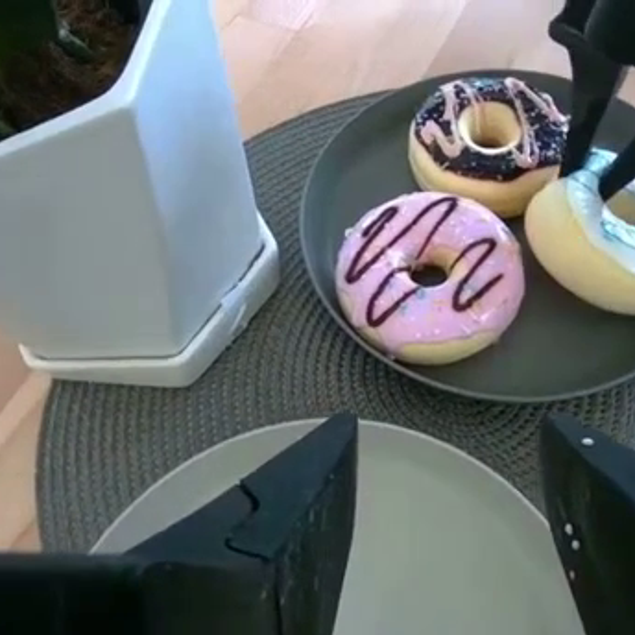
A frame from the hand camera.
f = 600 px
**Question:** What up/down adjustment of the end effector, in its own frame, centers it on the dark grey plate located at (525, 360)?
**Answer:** 1.7 in down.

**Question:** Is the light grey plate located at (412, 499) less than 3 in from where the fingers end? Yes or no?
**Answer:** No.

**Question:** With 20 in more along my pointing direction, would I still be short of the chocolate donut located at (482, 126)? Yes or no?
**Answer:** No.

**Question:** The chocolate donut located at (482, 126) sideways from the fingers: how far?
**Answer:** 1.6 in to the right.

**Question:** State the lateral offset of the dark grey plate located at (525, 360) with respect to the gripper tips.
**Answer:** 2.1 in to the right.

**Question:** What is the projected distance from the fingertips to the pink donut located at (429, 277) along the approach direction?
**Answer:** Roughly 6.3 in.

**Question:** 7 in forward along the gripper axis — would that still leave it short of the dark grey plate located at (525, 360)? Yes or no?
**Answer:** No.

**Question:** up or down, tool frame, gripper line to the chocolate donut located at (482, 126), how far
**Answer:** 2.1 in up.

